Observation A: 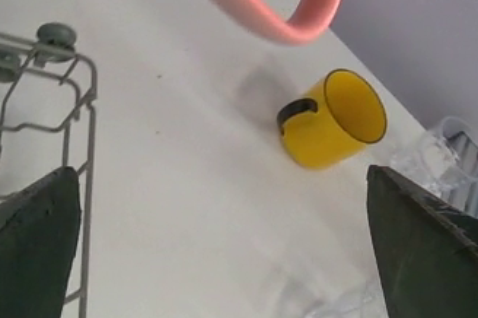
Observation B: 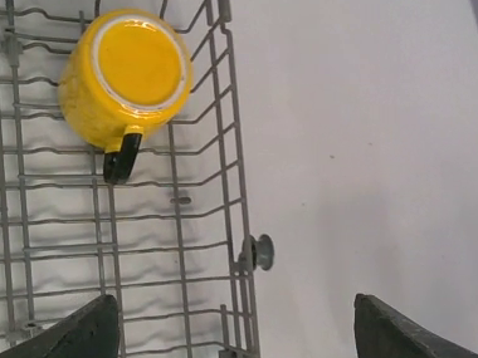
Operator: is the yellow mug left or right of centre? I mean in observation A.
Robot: right
